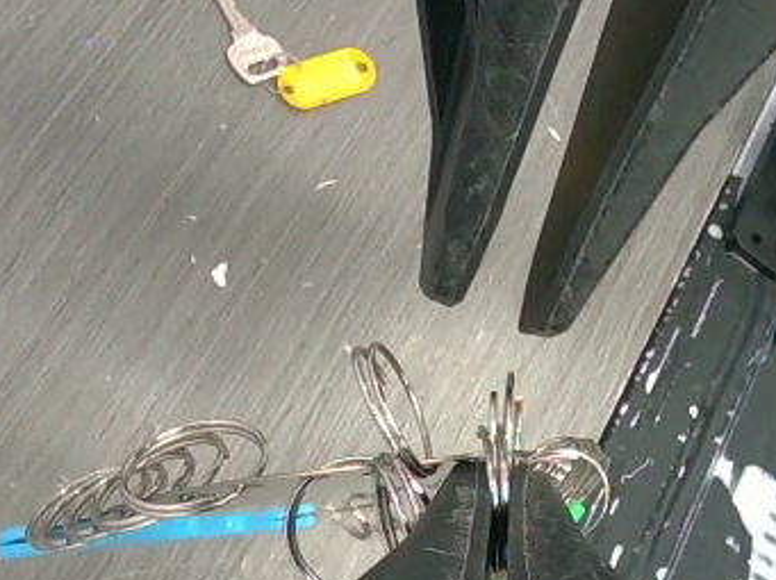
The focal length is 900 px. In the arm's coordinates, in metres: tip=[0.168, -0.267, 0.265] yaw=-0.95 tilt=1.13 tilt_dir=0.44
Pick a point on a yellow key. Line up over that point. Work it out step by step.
Yellow key: at (340, 73)
Going straight down, the gripper lands at: (282, 536)
Error right in the image ≈ 0.011 m
Error up in the image ≈ 0.212 m
Image right, in the arm's axes = (cos(yaw), sin(yaw)) = (cos(-0.95), sin(-0.95)) = (0.582, -0.813)
Image up, in the arm's axes = (-sin(yaw), cos(yaw)) = (0.813, 0.582)
Move = error right × image right + error up × image up = 0.011 × (0.582, -0.813) + 0.212 × (0.813, 0.582) = (0.179, 0.114) m
New position = tip + move = (0.168, -0.267) + (0.179, 0.114) = (0.347, -0.153) m
Distance to move = √(0.179² + 0.114²) = 0.212 m
Lined up before moving (within 0.02 m)? 0.212 ≥ 0.02, so no
